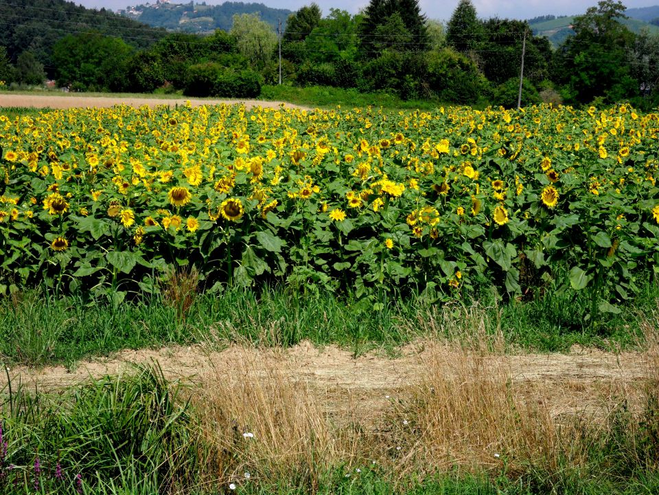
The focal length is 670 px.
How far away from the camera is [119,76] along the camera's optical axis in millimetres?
62031

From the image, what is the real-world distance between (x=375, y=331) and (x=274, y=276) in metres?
1.11

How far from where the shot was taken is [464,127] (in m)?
9.93

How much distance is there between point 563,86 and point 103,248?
42281mm

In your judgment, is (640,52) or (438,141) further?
(640,52)

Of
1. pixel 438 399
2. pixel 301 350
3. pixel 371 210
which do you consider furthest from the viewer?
pixel 371 210

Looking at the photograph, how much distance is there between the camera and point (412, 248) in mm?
5152

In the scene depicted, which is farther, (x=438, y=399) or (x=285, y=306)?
(x=285, y=306)

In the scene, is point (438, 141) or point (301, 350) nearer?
point (301, 350)

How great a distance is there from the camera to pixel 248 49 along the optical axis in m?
72.5

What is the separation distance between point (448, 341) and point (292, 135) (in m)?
5.69

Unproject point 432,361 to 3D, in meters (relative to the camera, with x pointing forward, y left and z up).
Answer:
(3.91, -0.60, -0.66)

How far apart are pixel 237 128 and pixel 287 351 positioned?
6609mm

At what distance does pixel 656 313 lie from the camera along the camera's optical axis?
490 centimetres

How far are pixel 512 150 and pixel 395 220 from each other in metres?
2.39

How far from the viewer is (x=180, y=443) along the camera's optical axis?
3.42 metres

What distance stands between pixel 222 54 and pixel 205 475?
59.6 m

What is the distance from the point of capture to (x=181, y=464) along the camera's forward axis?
3293 millimetres

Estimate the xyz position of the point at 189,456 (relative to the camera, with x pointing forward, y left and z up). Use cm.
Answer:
(336, 70, -105)

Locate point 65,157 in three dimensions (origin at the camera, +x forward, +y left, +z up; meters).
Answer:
(6.71, 2.64, 0.90)

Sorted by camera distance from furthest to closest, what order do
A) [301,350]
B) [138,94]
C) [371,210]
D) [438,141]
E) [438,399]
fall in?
[138,94]
[438,141]
[371,210]
[301,350]
[438,399]

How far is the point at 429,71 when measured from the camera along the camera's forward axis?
141ft

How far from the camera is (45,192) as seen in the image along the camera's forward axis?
5.64 meters
